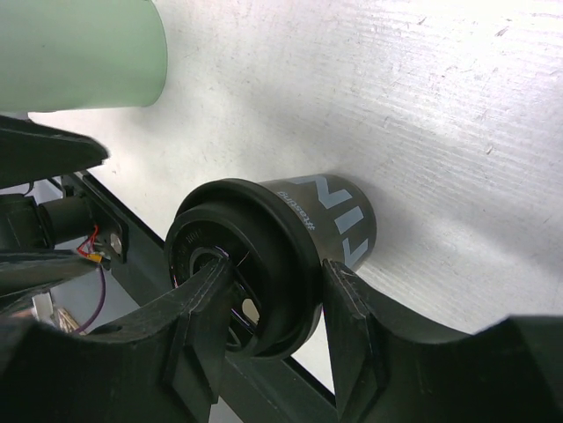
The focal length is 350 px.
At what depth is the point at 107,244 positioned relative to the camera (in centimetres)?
49.8

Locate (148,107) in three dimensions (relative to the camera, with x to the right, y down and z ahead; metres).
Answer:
(-0.134, -0.105, 0.352)

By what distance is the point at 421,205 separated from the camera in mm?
195

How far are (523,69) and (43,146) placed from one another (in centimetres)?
20.4

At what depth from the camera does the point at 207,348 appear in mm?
96

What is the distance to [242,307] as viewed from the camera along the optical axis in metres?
0.144

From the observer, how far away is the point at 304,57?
219mm

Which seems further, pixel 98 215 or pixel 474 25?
pixel 98 215

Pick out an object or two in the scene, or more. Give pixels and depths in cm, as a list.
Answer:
- takeout coffee [291,237]: 13.7 cm

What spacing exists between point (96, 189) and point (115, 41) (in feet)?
0.877

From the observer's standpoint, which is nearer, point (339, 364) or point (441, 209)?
point (339, 364)

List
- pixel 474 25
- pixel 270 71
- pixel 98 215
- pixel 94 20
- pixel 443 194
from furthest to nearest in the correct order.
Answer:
pixel 98 215 → pixel 94 20 → pixel 270 71 → pixel 443 194 → pixel 474 25

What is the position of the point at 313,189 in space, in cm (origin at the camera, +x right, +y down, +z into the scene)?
(1.7, -1.1, 17.8)

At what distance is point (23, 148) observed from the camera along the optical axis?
0.135 meters

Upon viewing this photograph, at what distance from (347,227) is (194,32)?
0.210 metres

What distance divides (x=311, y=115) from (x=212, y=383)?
17.3 centimetres

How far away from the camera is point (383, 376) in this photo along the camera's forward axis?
0.208 ft

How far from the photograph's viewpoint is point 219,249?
147mm
